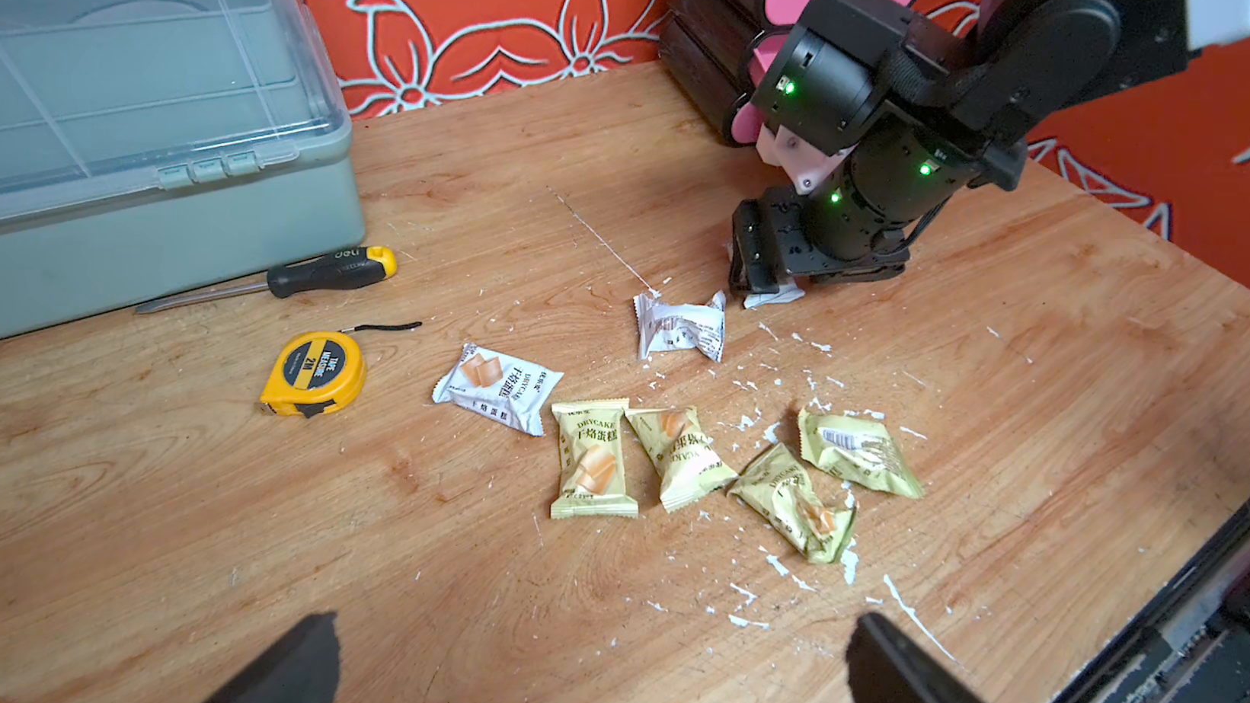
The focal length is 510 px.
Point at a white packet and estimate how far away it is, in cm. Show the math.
Position in the image: (495, 385)
Edges: (450, 371), (545, 403)
Size in the image = √((545 − 450)² + (403 − 371)²) = 100 px
True size ≈ 7.4 cm
Distance from the camera = focal length × true size / size in the image = 510 × 7.4 / 100 = 37.7 cm
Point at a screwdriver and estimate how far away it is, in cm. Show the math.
Position in the image: (358, 267)
Edges: (135, 312), (395, 260)
Size in the image = √((395 − 135)² + (312 − 260)²) = 265 px
True size ≈ 20.3 cm
Distance from the camera = focal length × true size / size in the image = 510 × 20.3 / 265 = 39.1 cm
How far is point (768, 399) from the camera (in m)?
0.39
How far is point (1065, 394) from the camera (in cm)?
40.1
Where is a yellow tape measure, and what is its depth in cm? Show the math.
Position in the image: (317, 378)
Edges: (313, 333), (313, 416)
Size in the image = 416 − 333 = 83 px
True size ≈ 5.9 cm
Distance from the camera = focal length × true size / size in the image = 510 × 5.9 / 83 = 36.3 cm
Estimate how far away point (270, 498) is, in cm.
32.2
